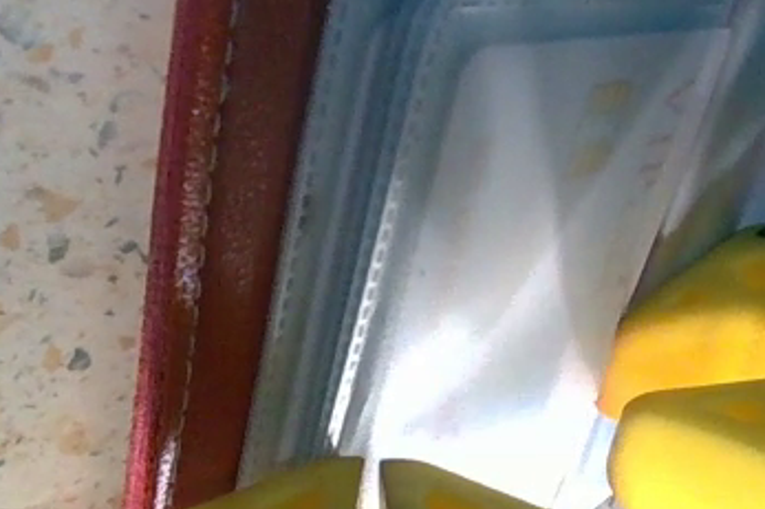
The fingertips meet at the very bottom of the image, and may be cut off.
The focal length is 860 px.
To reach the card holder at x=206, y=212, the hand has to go left.
